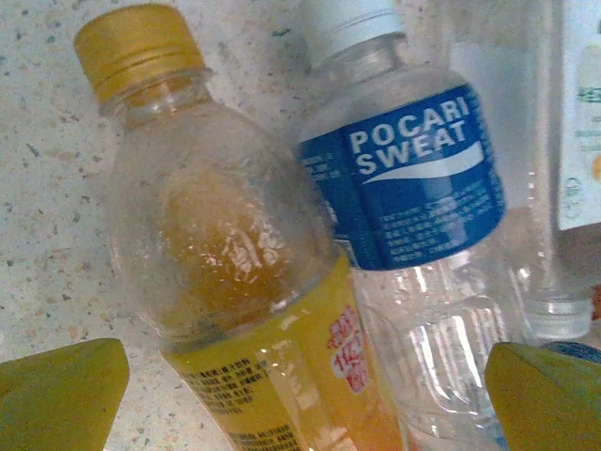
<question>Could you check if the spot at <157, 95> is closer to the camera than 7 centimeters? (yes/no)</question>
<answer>no</answer>
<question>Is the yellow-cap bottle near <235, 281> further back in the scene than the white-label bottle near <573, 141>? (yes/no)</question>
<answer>no</answer>
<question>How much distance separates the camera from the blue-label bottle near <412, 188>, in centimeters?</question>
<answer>Looks like 10.3 centimeters.</answer>
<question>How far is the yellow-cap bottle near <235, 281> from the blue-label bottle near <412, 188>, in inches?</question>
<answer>~2.2 inches</answer>
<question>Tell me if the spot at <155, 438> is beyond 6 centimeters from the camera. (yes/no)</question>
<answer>yes</answer>
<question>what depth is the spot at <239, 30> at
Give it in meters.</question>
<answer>0.138 meters.</answer>
